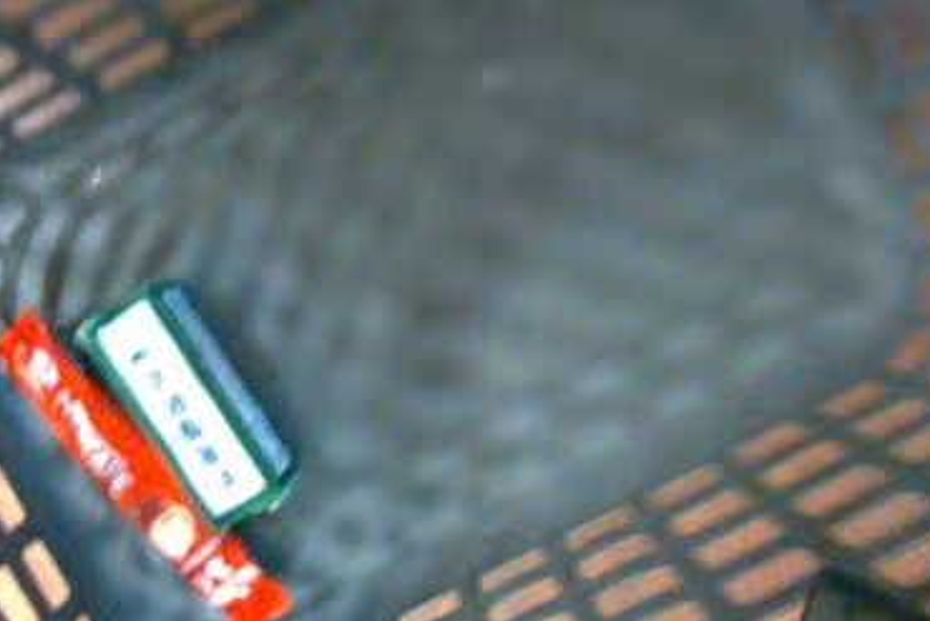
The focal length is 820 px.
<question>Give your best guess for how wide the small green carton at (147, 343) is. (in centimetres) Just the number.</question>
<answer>3.8</answer>
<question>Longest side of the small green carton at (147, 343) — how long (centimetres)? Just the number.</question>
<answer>9.1</answer>
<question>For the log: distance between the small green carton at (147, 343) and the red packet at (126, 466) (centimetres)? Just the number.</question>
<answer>5.5</answer>
